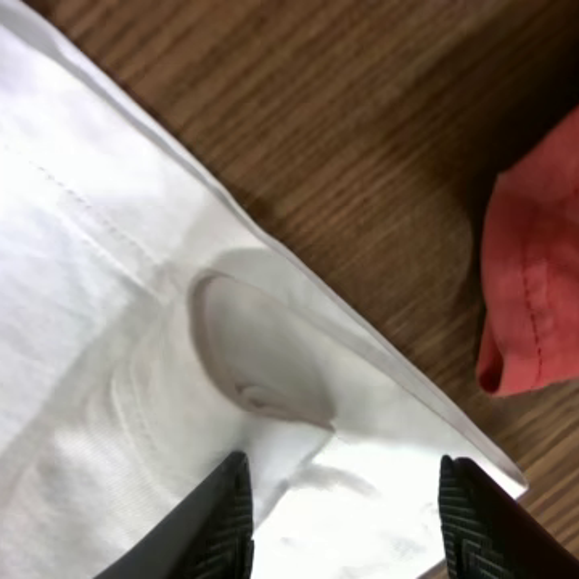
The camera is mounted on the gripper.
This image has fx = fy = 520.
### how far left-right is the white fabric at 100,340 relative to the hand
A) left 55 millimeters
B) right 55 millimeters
A)

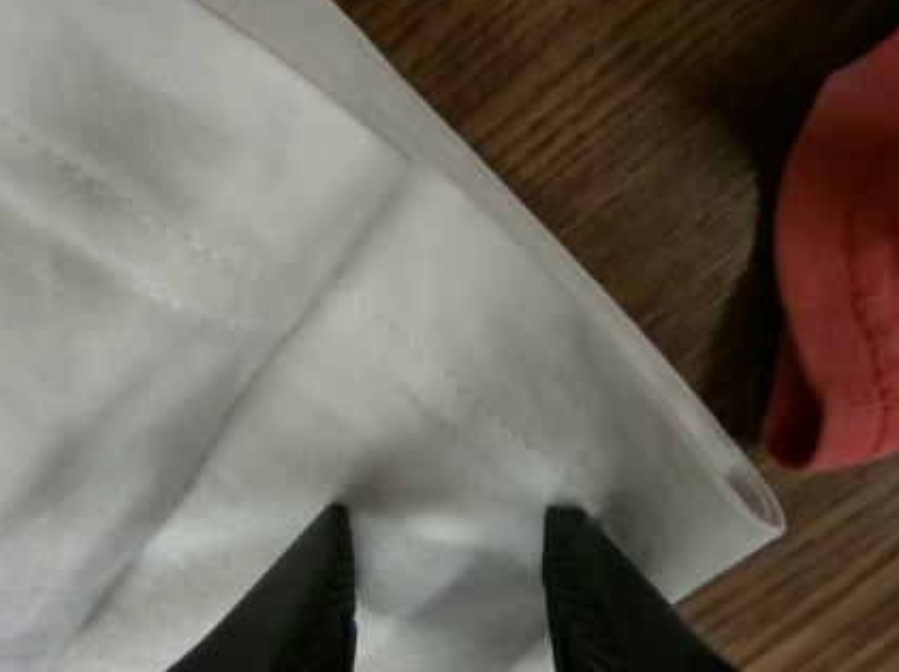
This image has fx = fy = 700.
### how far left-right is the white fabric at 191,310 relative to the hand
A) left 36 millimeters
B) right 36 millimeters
A)

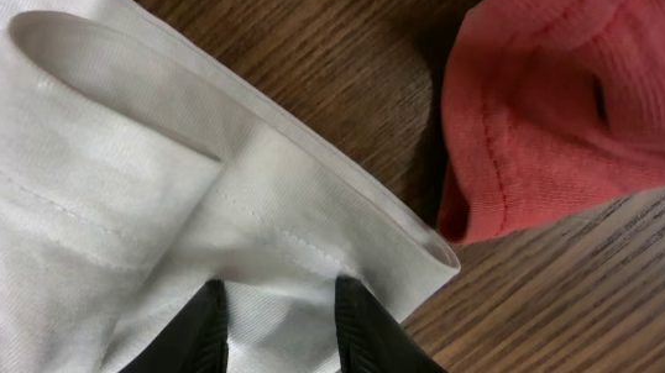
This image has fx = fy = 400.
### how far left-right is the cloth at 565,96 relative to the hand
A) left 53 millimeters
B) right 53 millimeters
B)

